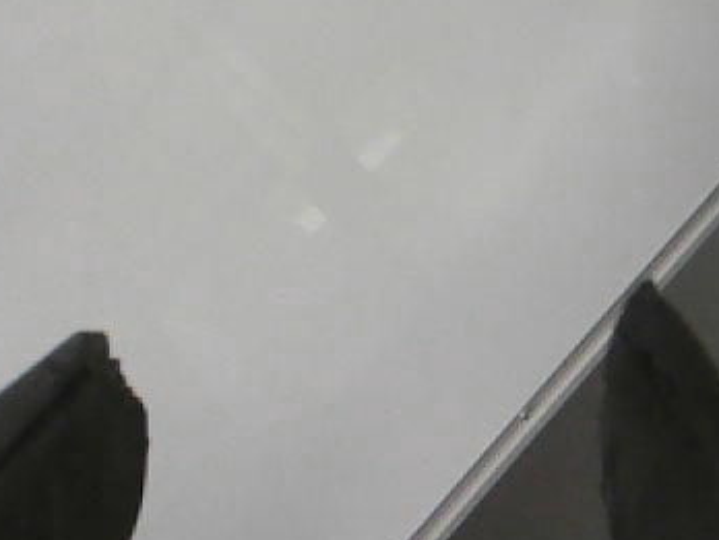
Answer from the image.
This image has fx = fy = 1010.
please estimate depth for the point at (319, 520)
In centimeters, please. 41.4 cm
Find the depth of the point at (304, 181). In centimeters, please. 34.8 cm
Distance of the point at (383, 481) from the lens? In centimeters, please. 42.6 cm
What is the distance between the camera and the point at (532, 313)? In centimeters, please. 43.8 cm
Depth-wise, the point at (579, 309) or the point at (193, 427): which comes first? The point at (193, 427)
